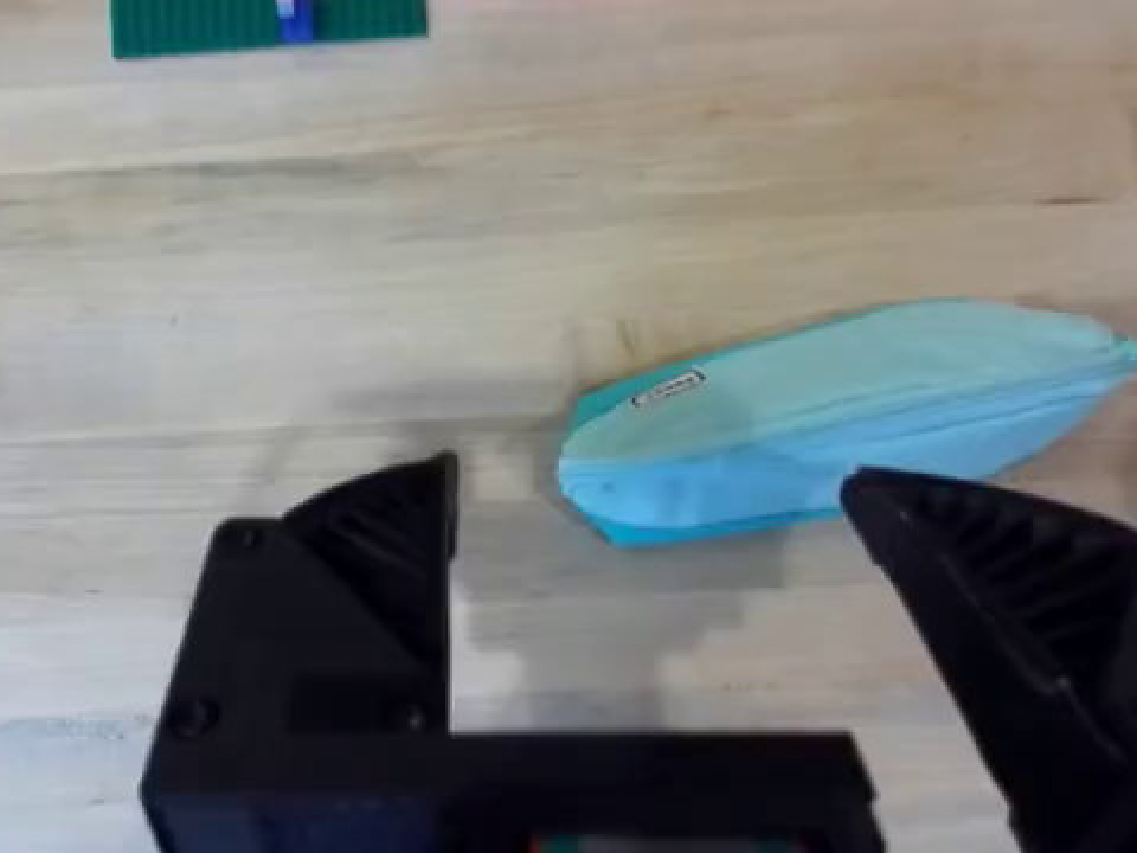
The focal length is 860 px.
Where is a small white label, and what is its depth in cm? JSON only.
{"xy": [688, 380], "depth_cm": 37.8}
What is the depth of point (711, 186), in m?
0.428
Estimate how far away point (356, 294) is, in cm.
43.2
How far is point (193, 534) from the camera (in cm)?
42.9
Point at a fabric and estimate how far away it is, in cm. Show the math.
Position in the image: (941, 387)
Opposite edges: (560, 483), (1135, 343)
Size in the image = sqrt((1135 - 560)^2 + (483 - 343)^2) = 592 px
True size ≈ 23.9 cm
Depth = focal length * true size / size in the image = 860 * 23.9 / 592 = 34.7 cm
